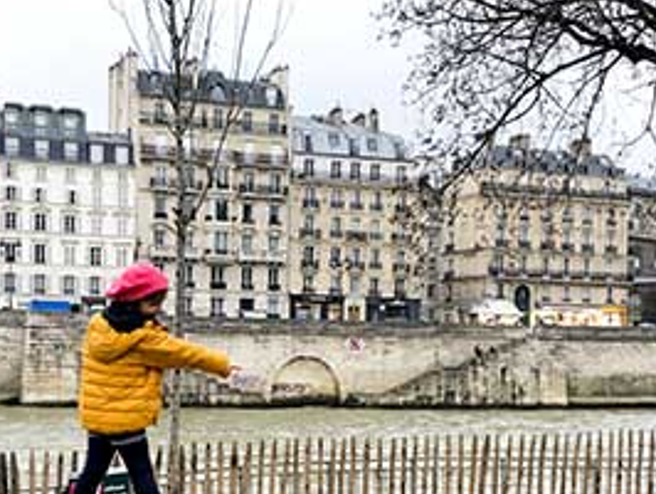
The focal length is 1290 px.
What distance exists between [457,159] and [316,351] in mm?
40973

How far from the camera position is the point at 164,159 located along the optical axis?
7500 centimetres

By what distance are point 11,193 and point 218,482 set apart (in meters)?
69.7

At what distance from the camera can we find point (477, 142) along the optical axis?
1614 cm

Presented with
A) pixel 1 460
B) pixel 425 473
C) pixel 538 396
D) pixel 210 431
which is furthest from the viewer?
pixel 538 396

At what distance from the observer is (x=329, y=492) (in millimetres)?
11932

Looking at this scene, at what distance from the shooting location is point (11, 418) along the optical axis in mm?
43206

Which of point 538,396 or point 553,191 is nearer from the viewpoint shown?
point 553,191

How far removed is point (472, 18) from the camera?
1532 cm

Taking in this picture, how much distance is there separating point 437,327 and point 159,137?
2604 cm

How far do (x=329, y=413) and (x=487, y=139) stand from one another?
1353 inches

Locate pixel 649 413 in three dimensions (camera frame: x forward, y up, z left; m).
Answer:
(56.35, -7.22, -13.86)

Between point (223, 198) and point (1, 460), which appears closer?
point (1, 460)

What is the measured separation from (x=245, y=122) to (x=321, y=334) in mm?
24218

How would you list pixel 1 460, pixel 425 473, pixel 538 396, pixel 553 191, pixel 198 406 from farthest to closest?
pixel 538 396
pixel 198 406
pixel 553 191
pixel 425 473
pixel 1 460

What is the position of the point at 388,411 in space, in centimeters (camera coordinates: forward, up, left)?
(5291, -674, -248)

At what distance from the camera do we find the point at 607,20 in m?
14.9

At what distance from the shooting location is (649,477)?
1357cm

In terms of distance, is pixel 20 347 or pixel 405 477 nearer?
pixel 405 477

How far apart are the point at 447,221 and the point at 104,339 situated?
11136 mm

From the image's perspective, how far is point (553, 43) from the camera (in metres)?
15.2

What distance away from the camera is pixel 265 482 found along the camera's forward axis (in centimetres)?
1156

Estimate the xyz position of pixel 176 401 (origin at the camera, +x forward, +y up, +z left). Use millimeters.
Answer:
(11887, -1433, 1412)
